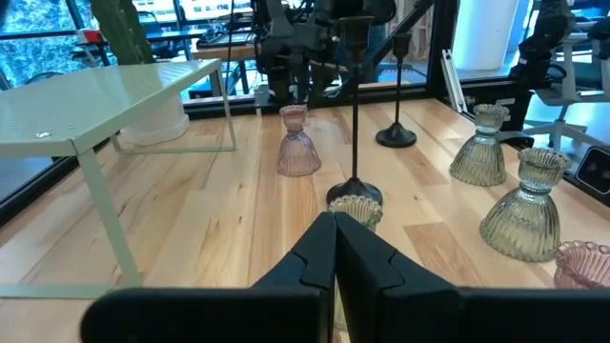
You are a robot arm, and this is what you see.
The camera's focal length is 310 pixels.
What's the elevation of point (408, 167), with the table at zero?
0.0 centimetres

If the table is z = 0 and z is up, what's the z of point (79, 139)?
15.1 centimetres

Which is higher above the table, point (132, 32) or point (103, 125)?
Point (132, 32)

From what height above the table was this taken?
22.6 centimetres

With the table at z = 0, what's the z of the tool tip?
15.5 centimetres

